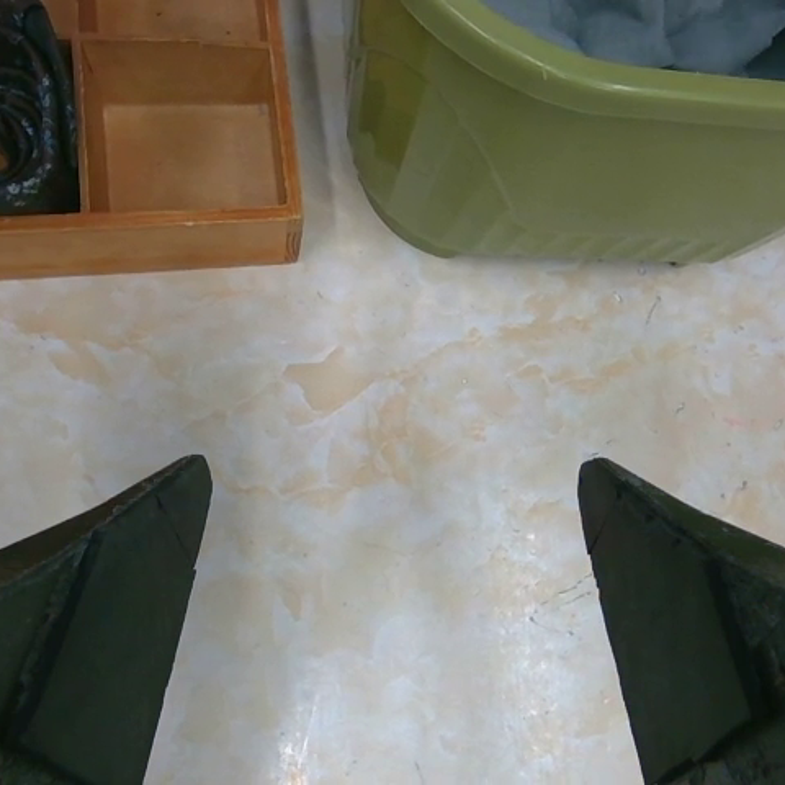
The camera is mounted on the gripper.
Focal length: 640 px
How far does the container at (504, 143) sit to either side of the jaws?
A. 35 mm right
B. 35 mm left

A

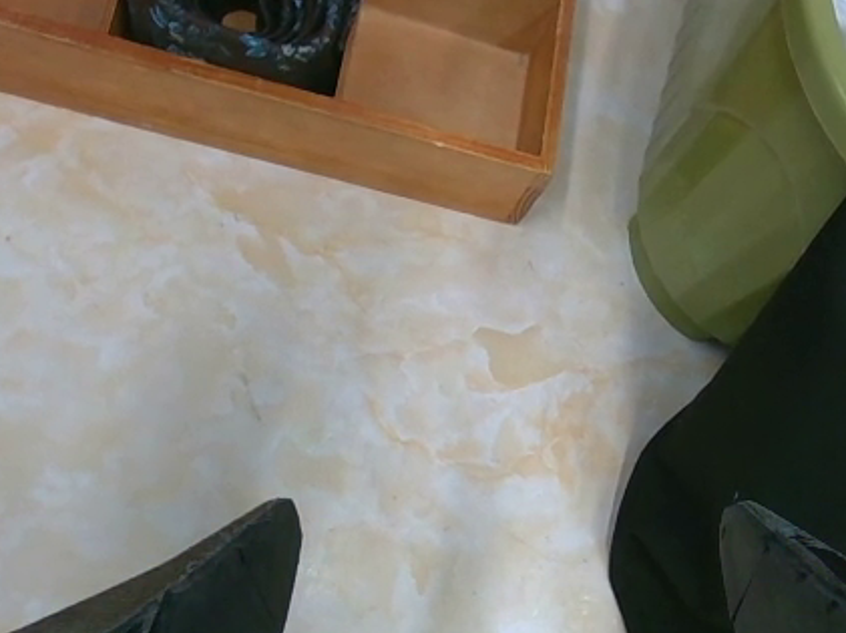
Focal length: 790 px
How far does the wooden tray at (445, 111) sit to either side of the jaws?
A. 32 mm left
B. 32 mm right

A

